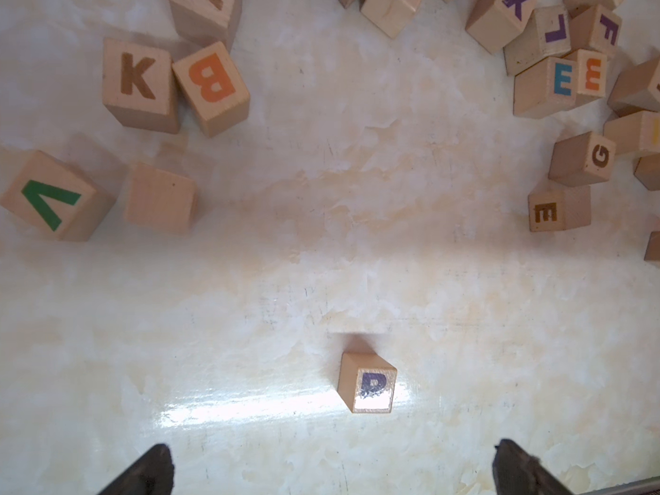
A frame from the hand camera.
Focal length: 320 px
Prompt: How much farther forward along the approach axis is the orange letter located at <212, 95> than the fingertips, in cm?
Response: roughly 12.6 cm

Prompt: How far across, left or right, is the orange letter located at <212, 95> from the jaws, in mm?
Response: 60 mm to the left

